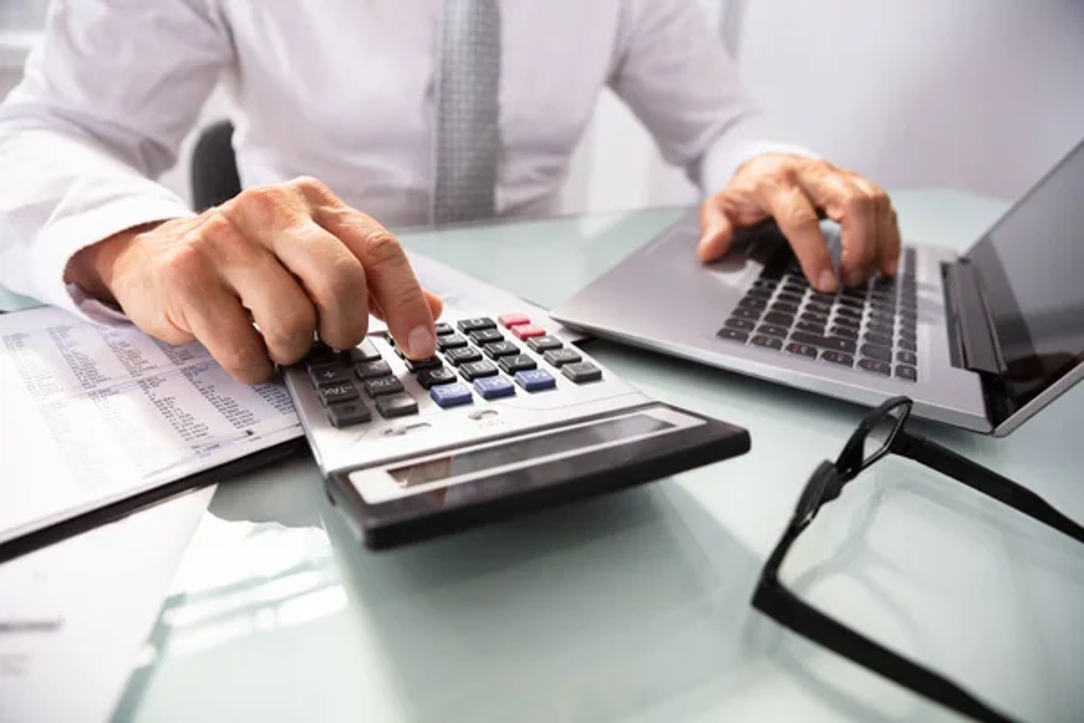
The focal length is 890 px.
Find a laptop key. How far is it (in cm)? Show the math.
Pixel: (824, 342)
Opposite edges: (792, 335), (853, 347)
Size in the image = √((853 - 792)² + (347 - 335)²) = 62 px
Actual size ≈ 3.1 cm
Distance from the camera = focal length × actual size / size in the image = 890 × 3.1 / 62 = 44.5 cm
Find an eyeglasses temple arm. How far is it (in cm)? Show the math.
Pixel: (985, 481)
Opposite edges: (897, 438), (1083, 532)
Size in the image = √((1083 - 897)² + (532 - 438)²) = 208 px
Actual size ≈ 8.3 cm
Distance from the camera = focal length × actual size / size in the image = 890 × 8.3 / 208 = 35.5 cm
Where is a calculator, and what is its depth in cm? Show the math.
Pixel: (485, 429)
Opposite edges: (304, 429), (741, 429)
Size in the image = 741 - 304 = 437 px
Actual size ≈ 16.0 cm
Distance from the camera = focal length × actual size / size in the image = 890 × 16.0 / 437 = 32.6 cm
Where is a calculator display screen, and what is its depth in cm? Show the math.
Pixel: (528, 450)
Opposite edges: (394, 479), (672, 425)
Size in the image = √((672 - 394)² + (479 - 425)²) = 283 px
Actual size ≈ 9.9 cm
Distance from the camera = focal length × actual size / size in the image = 890 × 9.9 / 283 = 31.1 cm
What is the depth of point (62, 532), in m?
0.297
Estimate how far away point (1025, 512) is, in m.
0.344
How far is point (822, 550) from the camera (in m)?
0.316
